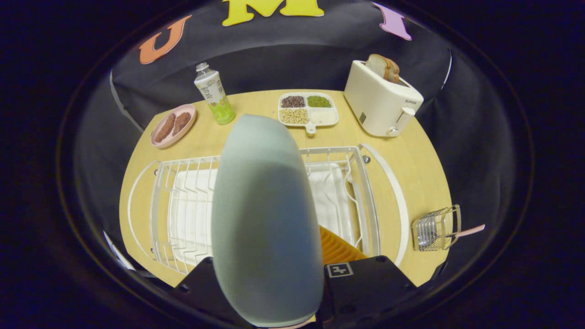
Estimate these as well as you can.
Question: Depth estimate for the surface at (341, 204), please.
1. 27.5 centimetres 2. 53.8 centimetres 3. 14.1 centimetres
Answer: 1.

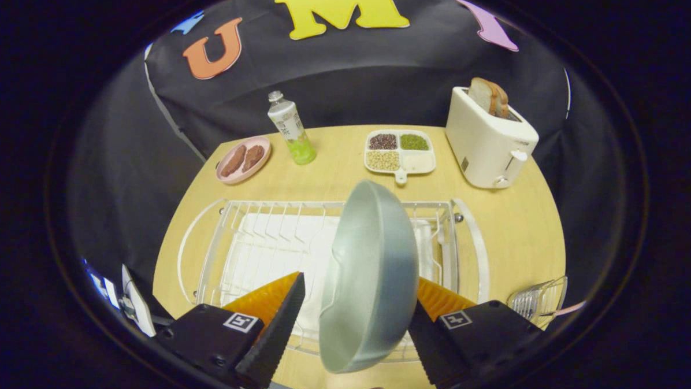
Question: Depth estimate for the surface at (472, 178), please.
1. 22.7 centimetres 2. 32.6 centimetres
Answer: 2.

